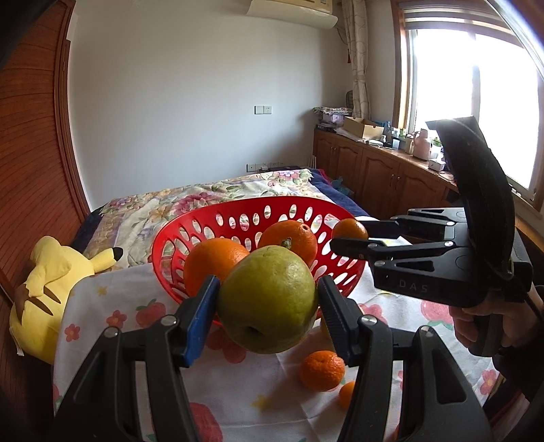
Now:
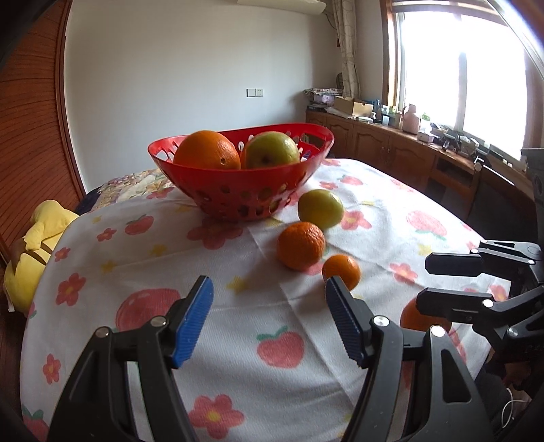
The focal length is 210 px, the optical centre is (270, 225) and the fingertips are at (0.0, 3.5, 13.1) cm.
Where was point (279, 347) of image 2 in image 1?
out of view
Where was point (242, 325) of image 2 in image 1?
[269, 438]
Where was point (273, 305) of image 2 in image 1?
[295, 422]
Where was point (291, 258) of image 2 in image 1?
[313, 386]
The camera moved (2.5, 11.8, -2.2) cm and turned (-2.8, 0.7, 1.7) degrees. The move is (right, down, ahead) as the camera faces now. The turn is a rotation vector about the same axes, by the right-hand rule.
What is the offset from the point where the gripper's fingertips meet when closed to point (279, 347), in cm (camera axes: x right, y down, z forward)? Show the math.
Match in image 1: out of view, so can't triangulate
Depth by eye ≈ 13.5 cm
Right of the camera ≈ 0.7 cm
Down from the camera ≈ 8.9 cm
From the fingertips = (right, down, depth) - fingertips = (0.7, 8.9, 13.5) - (0.0, 3.5, 13.1) = (0.7, 5.4, 0.4) cm
Between the fingers? no
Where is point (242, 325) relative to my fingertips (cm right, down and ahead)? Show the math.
Match in image 1: (269, 438)
Lens distortion: too large to triangulate
Depth by eye ≈ 15.0 cm
Right of the camera ≈ -2.2 cm
Down from the camera ≈ 7.8 cm
From the fingertips = (right, down, depth) - fingertips = (-2.2, 7.8, 15.0) - (0.0, 3.5, 13.1) = (-2.2, 4.3, 1.9) cm
Between the fingers? no
